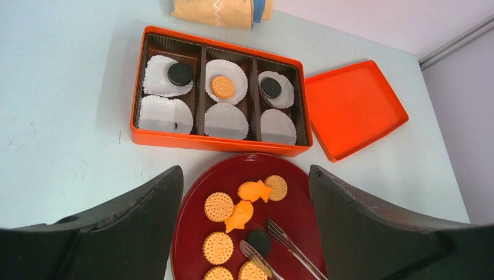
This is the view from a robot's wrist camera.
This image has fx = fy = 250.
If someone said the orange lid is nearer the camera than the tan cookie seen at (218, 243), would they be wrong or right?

Wrong

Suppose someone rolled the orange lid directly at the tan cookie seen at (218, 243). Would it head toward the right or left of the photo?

Left

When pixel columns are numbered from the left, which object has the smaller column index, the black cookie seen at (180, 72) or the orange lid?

The black cookie

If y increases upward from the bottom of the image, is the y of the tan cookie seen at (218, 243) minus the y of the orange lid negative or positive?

Negative

